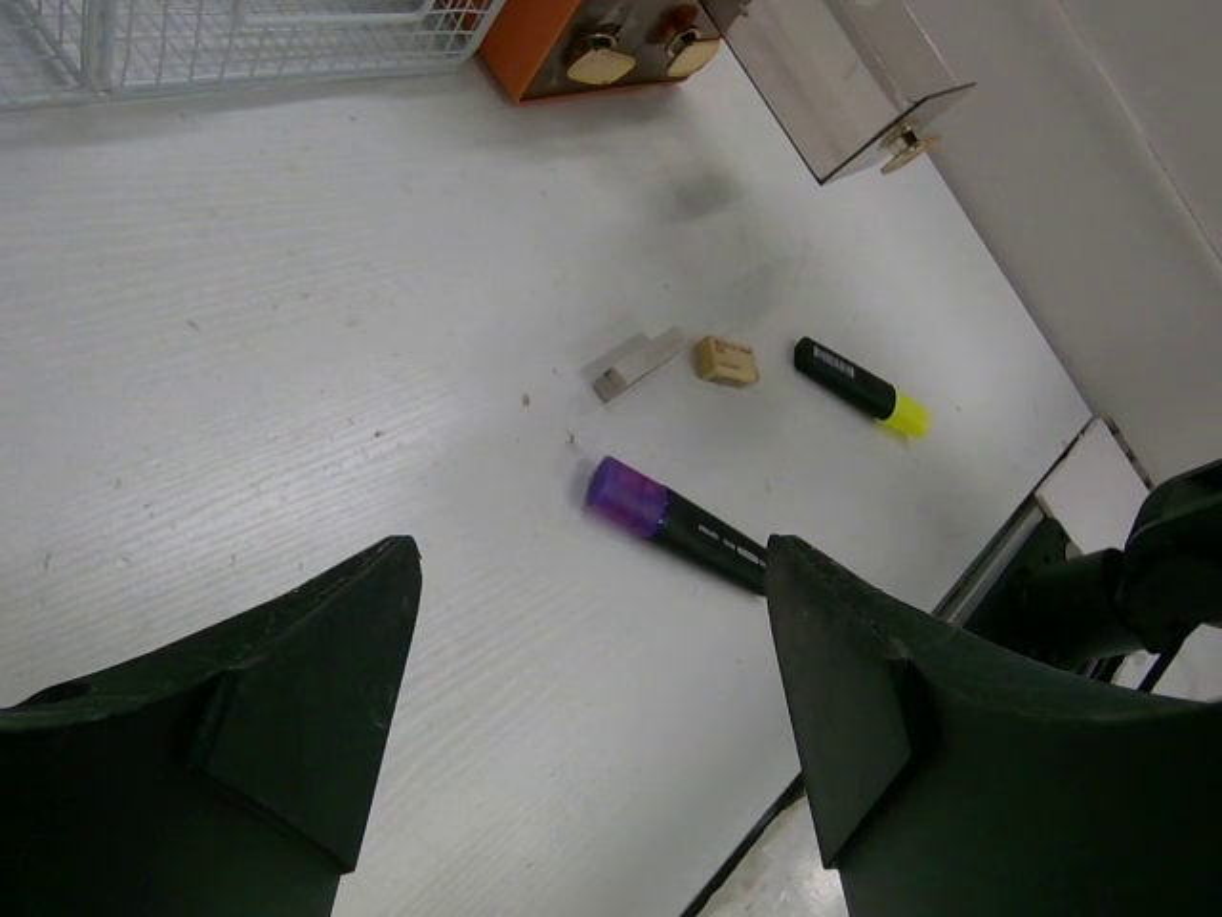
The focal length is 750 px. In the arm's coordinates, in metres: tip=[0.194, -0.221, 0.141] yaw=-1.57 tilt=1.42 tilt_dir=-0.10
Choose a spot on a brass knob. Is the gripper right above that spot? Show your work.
Brass knob: pixel (600, 65)
Going straight down, the gripper lands at: (381, 684)
Error right in the image ≈ 0.054 m
Error up in the image ≈ 0.322 m
Image right, in the arm's axes = (cos(yaw), sin(yaw)) = (cos(-1.57), sin(-1.57)) = (0.001, -1.000)
Image up, in the arm's axes = (-sin(yaw), cos(yaw)) = (1.000, 0.001)
Move = error right × image right + error up × image up = 0.054 × (0.001, -1.000) + 0.322 × (1.000, 0.001) = (0.322, -0.054) m
New position = tip + move = (0.194, -0.221) + (0.322, -0.054) = (0.516, -0.275) m
Length of the move = √(0.322² + (-0.054)²) = 0.326 m
Lined up (within 0.02 m)? 0.326 ≥ 0.02, so no
